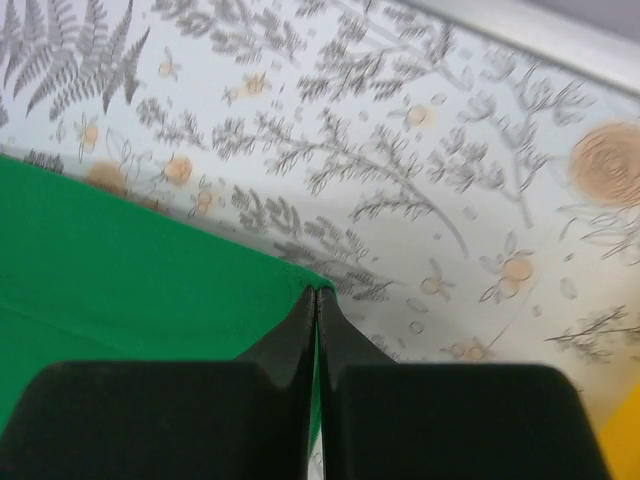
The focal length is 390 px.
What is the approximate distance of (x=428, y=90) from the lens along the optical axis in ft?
0.67

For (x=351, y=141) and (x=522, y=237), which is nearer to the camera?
(x=522, y=237)

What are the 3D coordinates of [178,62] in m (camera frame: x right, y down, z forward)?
(-0.089, -0.114, 0.243)

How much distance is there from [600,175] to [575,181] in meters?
0.01

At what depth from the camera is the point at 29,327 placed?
25.9 centimetres

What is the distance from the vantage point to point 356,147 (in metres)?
0.21

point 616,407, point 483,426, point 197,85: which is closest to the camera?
point 483,426

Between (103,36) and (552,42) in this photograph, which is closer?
(552,42)

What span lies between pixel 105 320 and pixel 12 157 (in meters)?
0.14

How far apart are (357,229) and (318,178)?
0.04 meters

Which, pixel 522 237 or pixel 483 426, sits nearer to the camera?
pixel 483 426

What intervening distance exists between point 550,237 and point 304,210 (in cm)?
12.5

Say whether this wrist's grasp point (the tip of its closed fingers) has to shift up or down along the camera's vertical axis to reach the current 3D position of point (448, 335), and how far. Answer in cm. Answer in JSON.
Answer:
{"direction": "down", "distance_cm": 2.7}

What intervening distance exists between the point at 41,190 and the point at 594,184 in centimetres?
32.2

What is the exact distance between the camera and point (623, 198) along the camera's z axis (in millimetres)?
181

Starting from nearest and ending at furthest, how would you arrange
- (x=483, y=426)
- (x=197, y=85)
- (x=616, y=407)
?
(x=483, y=426) < (x=616, y=407) < (x=197, y=85)

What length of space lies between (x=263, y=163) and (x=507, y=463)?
0.21 metres

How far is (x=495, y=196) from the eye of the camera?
0.20 metres

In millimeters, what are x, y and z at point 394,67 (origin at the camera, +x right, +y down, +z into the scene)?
(40, -95, 209)

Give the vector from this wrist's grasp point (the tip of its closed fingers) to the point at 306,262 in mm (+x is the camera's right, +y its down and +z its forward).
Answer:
(-6, -9, 70)

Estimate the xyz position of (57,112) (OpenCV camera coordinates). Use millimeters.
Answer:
(-181, -91, 267)

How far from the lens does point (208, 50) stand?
0.24 m

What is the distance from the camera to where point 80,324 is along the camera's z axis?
0.25 metres

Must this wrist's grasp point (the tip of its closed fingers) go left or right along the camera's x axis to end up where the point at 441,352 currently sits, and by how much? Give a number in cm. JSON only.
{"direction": "right", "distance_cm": 6.3}

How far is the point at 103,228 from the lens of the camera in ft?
0.84

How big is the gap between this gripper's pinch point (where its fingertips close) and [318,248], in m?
0.07

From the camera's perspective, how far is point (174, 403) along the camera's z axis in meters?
0.03
